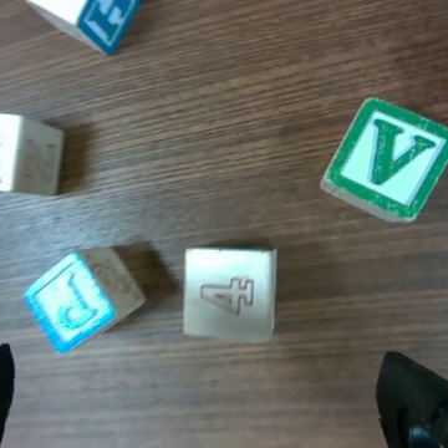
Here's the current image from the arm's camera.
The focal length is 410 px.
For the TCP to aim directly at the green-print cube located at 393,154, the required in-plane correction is 61 millimeters right and 39 millimeters up.
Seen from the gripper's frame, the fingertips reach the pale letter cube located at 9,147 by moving 74 millimeters left, 32 millimeters up and 85 millimeters forward.
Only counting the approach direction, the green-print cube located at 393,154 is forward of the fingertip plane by 49 millimeters.
